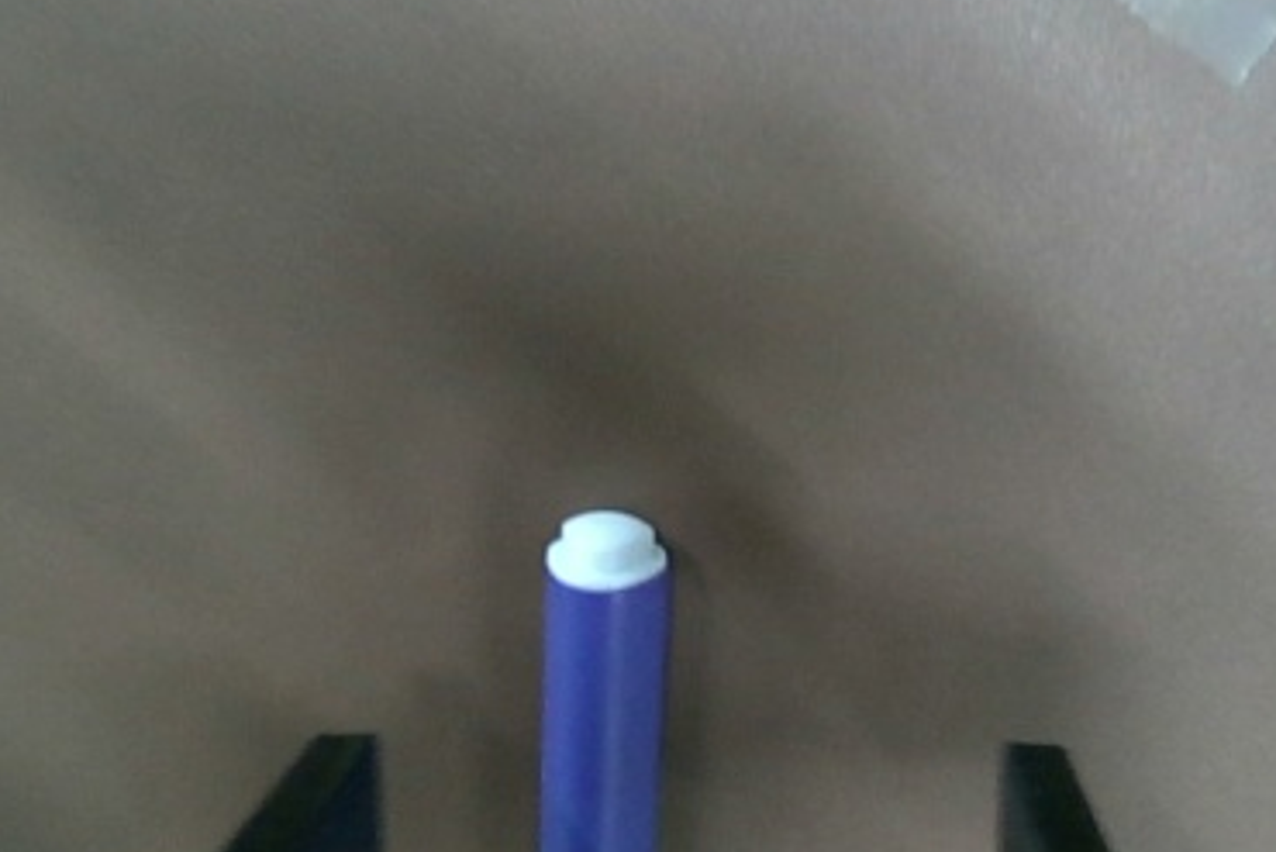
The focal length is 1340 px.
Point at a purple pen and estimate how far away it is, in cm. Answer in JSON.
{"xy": [598, 829], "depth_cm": 17.3}
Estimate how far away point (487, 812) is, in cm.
18.4
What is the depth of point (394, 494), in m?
0.175
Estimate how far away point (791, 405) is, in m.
0.172
